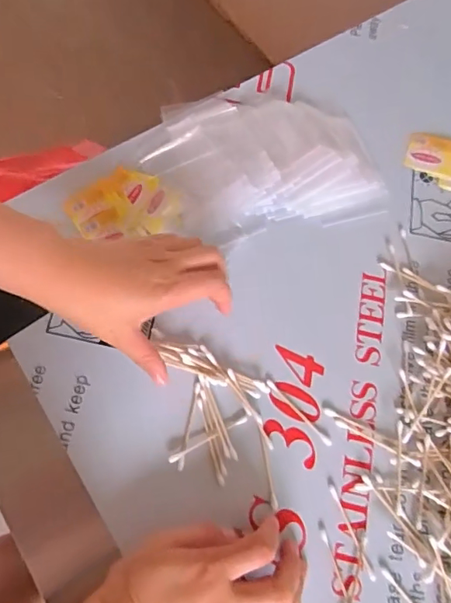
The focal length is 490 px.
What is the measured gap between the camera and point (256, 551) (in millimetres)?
347

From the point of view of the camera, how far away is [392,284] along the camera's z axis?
18.70 inches

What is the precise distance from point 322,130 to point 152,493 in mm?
370

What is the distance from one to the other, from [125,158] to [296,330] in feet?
0.775

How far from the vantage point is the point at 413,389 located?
1.458ft

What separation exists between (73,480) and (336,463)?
45.4 cm

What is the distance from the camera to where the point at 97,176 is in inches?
18.60

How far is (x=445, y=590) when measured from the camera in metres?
0.393

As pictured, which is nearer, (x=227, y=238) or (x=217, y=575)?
(x=217, y=575)

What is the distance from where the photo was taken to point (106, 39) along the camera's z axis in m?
1.356

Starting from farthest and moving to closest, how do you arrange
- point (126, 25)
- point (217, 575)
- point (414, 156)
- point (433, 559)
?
1. point (126, 25)
2. point (414, 156)
3. point (433, 559)
4. point (217, 575)

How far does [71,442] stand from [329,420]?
0.708ft

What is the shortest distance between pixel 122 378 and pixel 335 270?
0.223 m

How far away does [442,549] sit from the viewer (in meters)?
0.389

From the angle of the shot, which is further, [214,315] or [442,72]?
[442,72]

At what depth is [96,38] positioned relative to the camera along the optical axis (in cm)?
135.7

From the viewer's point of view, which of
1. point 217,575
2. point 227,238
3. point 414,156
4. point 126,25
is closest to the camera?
point 217,575

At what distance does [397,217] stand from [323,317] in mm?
132

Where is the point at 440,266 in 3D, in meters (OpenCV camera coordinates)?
(0.205, -0.034, 0.489)

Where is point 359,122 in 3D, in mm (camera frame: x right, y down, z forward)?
(161, -216, 604)

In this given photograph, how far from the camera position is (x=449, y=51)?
60.2 centimetres

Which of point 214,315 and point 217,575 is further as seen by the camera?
point 214,315

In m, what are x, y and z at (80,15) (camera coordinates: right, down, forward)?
(-0.398, -0.784, 1.314)
